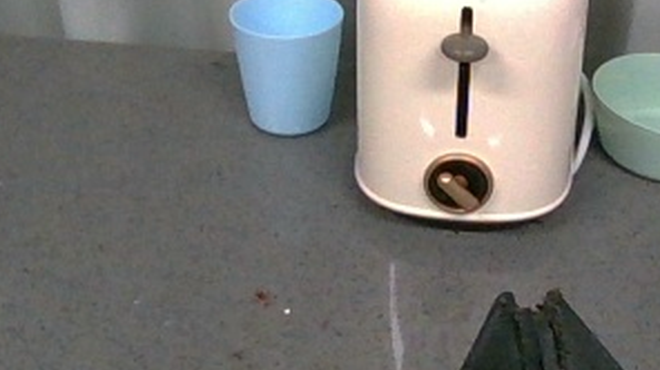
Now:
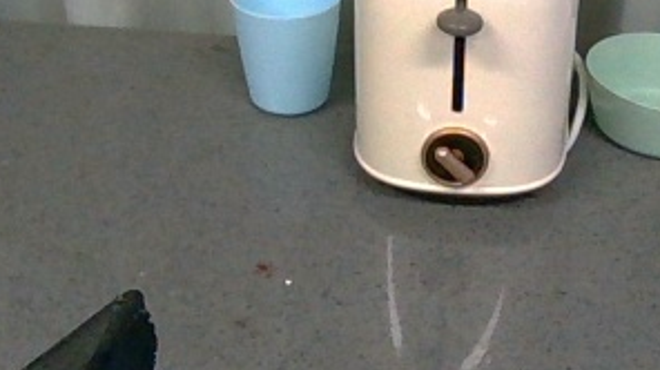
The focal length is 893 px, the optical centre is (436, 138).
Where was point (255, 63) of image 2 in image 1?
[255, 82]
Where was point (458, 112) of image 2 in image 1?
[461, 138]
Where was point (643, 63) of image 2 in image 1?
[650, 85]
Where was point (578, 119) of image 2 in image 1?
[584, 142]
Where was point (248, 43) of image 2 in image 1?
[248, 62]
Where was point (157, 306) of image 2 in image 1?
[151, 337]
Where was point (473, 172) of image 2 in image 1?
[477, 199]
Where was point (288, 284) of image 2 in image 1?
[287, 313]
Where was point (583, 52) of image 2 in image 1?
[589, 73]
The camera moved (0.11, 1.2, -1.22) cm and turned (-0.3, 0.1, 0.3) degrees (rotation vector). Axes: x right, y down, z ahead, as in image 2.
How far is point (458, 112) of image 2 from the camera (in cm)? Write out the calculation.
Same point in image 1: (461, 138)
Lens distortion: small
Corrected for the turn = (461, 138) rotated by (0.3, -0.1, -0.3) degrees = (459, 133)
Disparity in y = 133 - 112 = 21 px
Pixels from centre = 133 - 138 = -5 px
Depth = (focal length * move down - pixels from centre * move ahead) / disparity = (893 * 1.2 - (-5) * (-1.22)) / 21 = (1071.6 - 6.1) / 21 = 1065.5 / 21 = 50.7 cm
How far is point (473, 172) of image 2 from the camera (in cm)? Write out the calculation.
Same point in image 1: (477, 199)
Lens distortion: small
Corrected for the turn = (477, 199) rotated by (0.3, -0.1, -0.3) degrees = (476, 194)
Disparity in y = 194 - 172 = 22 px
Pixels from centre = 194 - 138 = 56 px
Depth = (focal length * move down - pixels from centre * move ahead) / disparity = (893 * 1.2 - 56 * (-1.22)) / 22 = (1071.6 - (-68.32)) / 22 = 1139.92 / 22 = 51.8 cm
